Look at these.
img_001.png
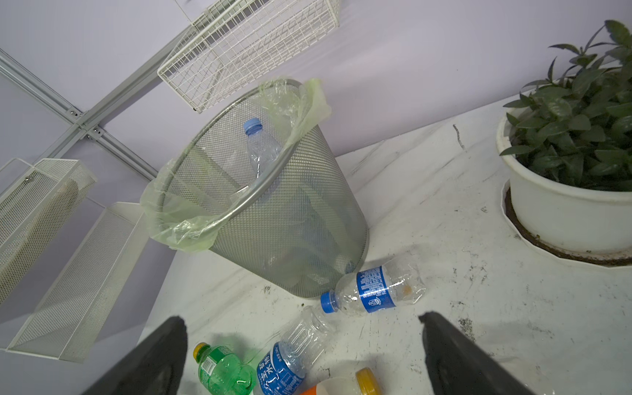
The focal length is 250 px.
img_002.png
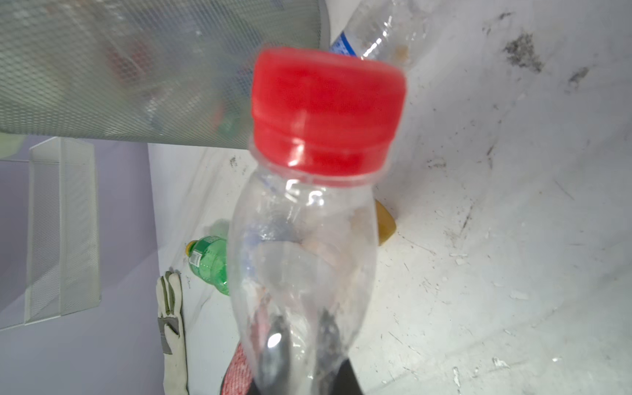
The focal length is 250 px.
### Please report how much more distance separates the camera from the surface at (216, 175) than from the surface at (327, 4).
16.4 cm

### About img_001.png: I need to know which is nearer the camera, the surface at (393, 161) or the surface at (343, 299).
the surface at (343, 299)

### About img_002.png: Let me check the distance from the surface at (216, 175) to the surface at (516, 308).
41.6 cm

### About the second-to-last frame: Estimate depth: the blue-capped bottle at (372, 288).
37.2 cm

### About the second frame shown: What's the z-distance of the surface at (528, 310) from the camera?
17.4 cm

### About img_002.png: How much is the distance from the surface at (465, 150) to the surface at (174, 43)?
22.0 cm

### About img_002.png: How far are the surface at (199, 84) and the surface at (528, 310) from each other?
27.5 cm

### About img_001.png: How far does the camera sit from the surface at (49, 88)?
57.0 cm

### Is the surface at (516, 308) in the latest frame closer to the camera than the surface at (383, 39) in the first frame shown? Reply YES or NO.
YES

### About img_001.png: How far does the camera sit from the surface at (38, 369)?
50.4 cm

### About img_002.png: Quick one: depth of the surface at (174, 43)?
15.7 cm

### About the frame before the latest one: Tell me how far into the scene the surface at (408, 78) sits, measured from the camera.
51.2 cm

